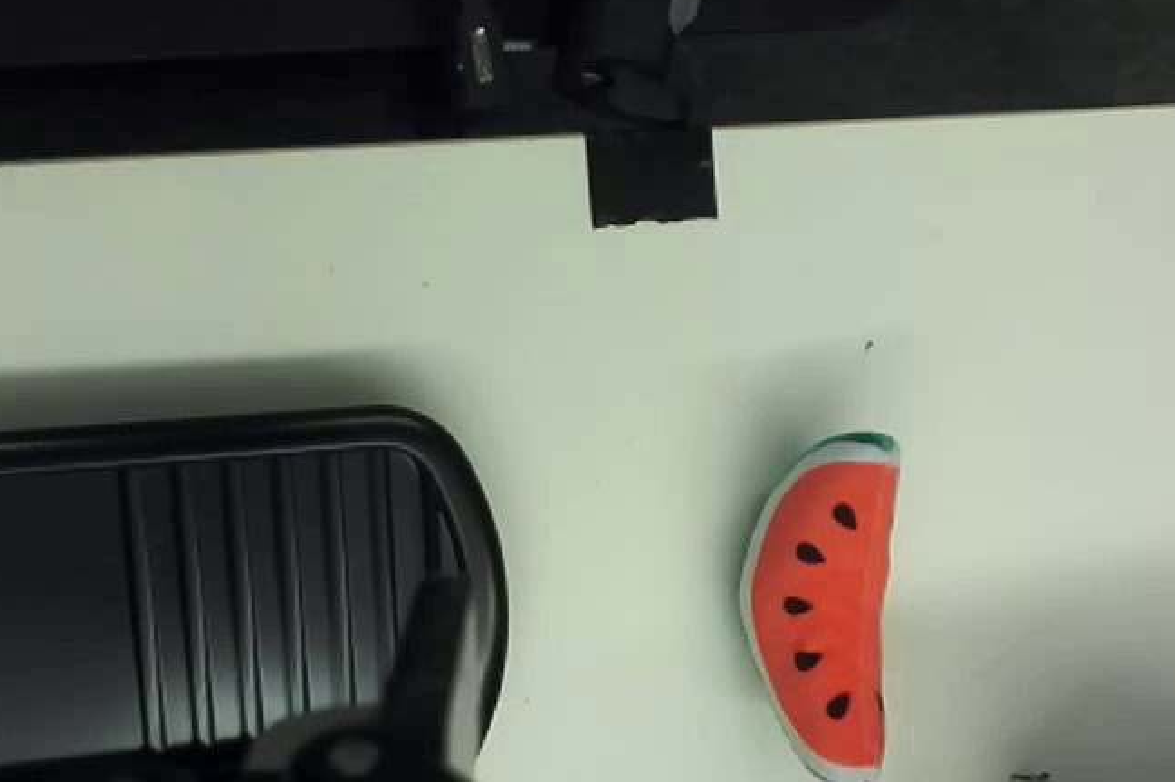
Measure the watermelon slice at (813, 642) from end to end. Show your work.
Actual size ≈ 12.6 cm
Edge pixels: (807, 767), (825, 440)
Apparent size = √((825 - 807)² + (767 - 440)²) = 327 px
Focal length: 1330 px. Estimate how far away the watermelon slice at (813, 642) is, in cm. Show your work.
Depth = focal length · actual size / apparent size = 1330 · 12.6 / 327 = 51.2 cm
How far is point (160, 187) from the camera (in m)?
0.46
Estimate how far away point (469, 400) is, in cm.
49.9
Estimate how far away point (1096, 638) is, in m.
0.58
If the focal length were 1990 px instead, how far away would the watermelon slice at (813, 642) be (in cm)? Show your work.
Depth = focal length · actual size / apparent size = 1990 · 12.6 / 327 = 76.7 cm
